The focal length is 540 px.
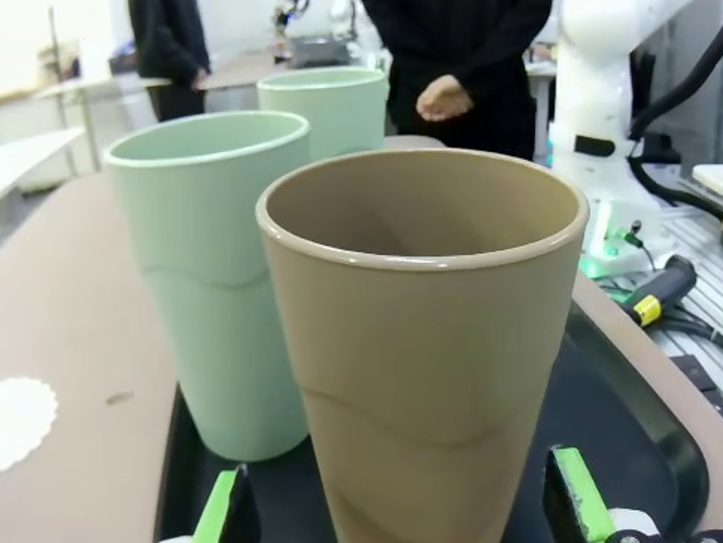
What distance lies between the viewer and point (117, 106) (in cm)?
318.8

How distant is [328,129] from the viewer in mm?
329

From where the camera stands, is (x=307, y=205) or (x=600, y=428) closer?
(x=307, y=205)

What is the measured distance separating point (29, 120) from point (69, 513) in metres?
3.884

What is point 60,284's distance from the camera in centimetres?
45.9

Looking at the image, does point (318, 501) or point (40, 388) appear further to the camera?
point (40, 388)

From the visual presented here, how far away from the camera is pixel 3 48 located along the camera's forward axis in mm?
3618

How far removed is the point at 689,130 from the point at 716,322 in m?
3.555

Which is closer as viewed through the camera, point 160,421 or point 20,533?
point 20,533

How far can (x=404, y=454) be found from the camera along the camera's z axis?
0.131 metres

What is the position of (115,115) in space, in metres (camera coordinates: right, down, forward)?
(-1.609, -1.028, 3.223)

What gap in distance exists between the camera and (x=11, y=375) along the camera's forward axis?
0.335 m

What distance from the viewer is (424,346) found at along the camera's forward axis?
4.40 inches

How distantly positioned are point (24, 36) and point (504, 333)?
4857mm

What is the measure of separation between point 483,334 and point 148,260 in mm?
146

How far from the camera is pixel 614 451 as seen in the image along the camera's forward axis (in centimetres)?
25.2

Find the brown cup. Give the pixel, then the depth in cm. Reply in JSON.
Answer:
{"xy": [422, 367], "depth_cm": 11.5}

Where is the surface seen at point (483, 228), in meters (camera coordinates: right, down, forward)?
(0.040, -0.014, 0.174)
